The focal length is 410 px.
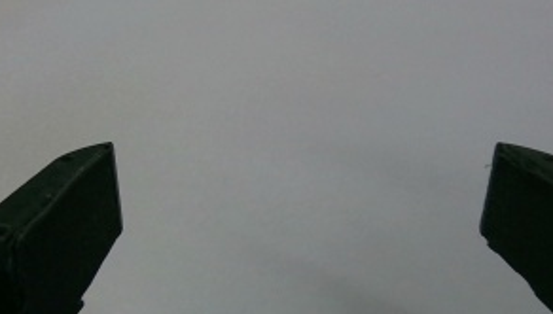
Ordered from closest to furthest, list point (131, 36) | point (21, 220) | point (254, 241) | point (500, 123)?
1. point (21, 220)
2. point (254, 241)
3. point (500, 123)
4. point (131, 36)

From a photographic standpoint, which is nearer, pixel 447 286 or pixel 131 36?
pixel 447 286

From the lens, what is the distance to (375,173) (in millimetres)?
177

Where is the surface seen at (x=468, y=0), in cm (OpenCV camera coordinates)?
(12.2, -10.0, 25.9)

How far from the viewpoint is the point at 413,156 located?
0.593 feet

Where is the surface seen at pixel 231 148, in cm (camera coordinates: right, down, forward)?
(-2.2, -0.4, 19.9)

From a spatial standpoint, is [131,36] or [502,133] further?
[131,36]

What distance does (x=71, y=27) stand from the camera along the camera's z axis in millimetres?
311

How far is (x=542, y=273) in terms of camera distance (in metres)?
0.081

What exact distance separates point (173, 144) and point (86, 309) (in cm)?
8.5

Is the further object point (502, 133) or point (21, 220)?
point (502, 133)

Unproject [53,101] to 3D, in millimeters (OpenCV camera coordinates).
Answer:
(-137, -34, 247)

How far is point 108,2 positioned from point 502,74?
29.8 centimetres

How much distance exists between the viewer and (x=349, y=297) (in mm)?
143

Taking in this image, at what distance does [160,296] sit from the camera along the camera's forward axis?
152 mm

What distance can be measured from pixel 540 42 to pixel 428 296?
163 mm

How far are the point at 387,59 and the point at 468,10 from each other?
7.0 cm

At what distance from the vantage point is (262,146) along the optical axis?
197mm

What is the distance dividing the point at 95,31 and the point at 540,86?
290mm

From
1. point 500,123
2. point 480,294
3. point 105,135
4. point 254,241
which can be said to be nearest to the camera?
point 480,294

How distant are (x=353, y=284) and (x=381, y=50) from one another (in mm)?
143

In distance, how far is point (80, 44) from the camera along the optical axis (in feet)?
0.956

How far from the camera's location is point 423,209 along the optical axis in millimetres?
163
